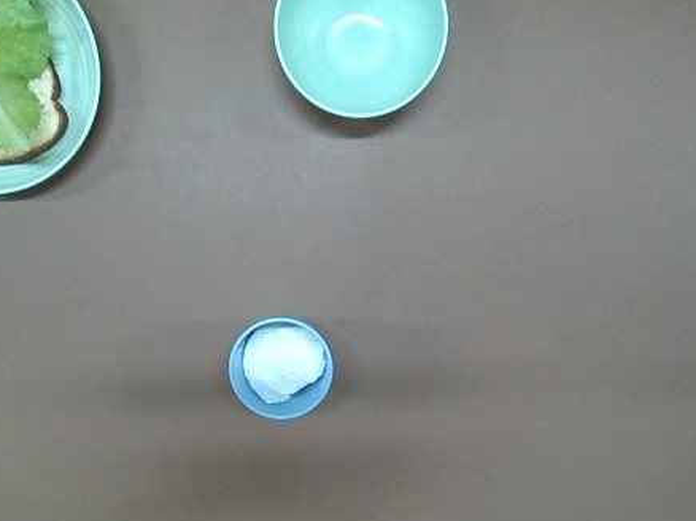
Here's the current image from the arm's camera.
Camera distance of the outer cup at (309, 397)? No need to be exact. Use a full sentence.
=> From the lens, the outer cup at (309, 397) is about 51 centimeters away.
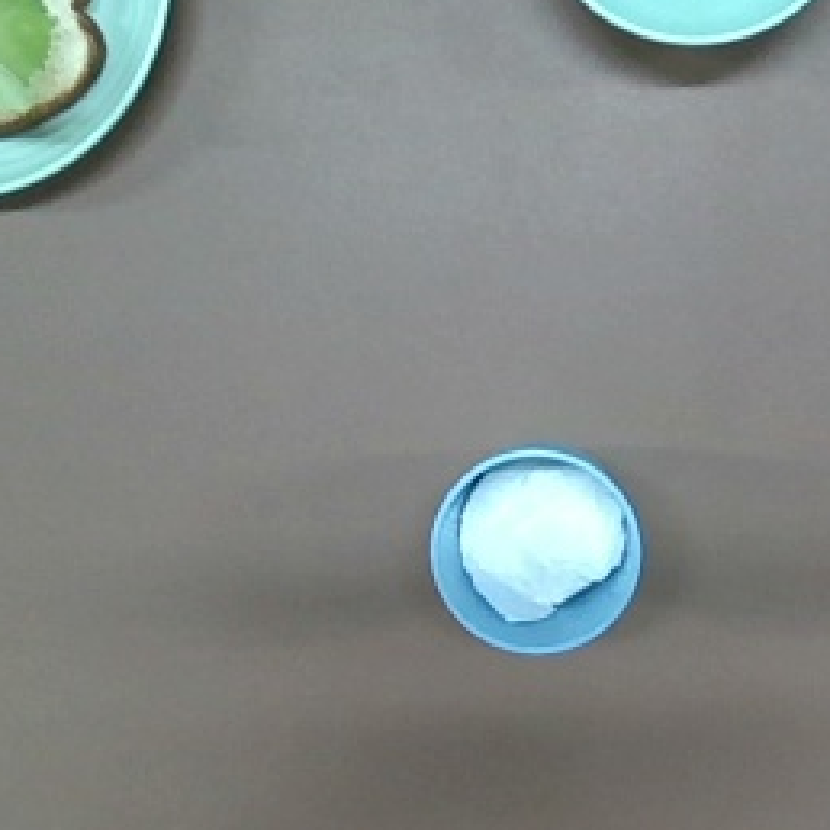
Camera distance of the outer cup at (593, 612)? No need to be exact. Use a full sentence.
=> From the lens, the outer cup at (593, 612) is about 50 centimeters away.
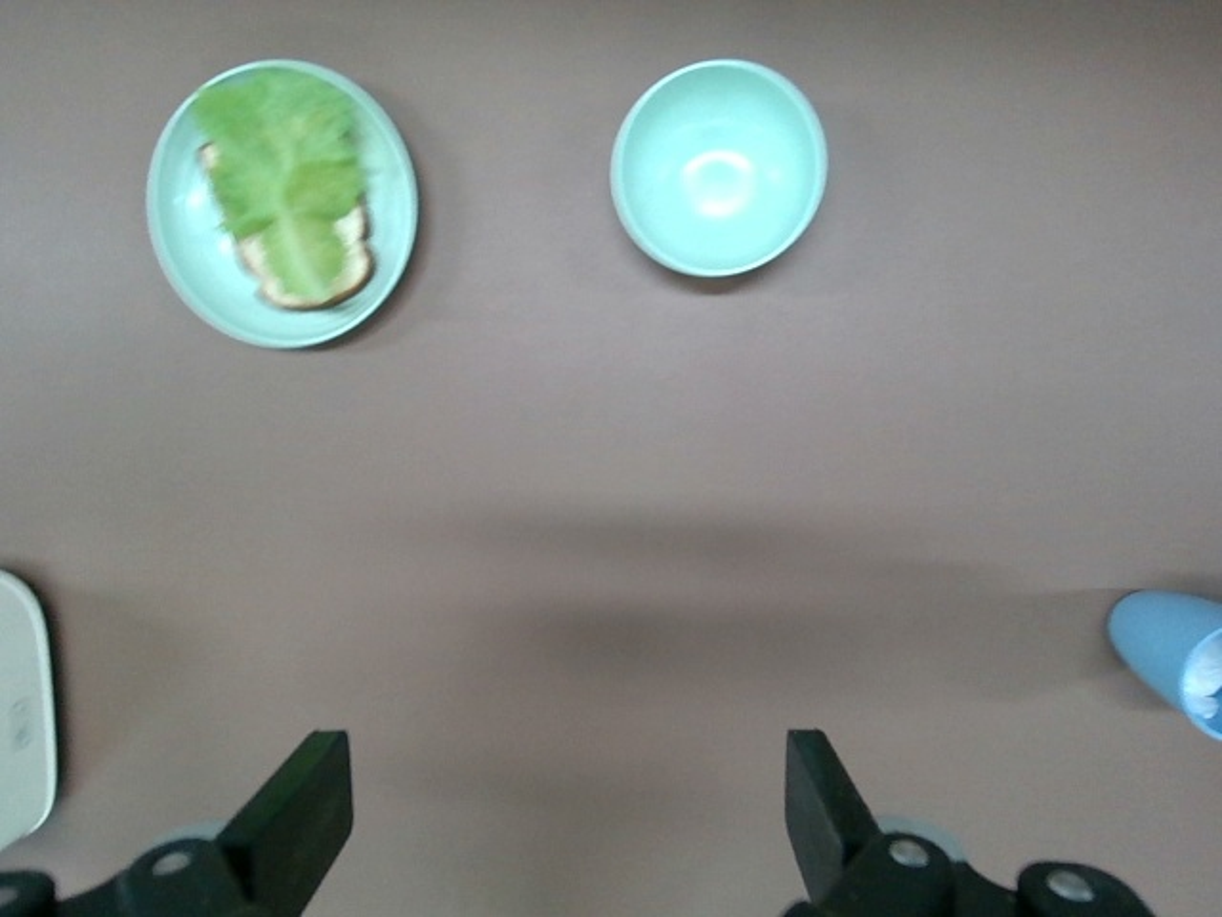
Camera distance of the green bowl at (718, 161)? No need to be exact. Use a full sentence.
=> From the lens, the green bowl at (718, 161) is about 52 centimeters away.
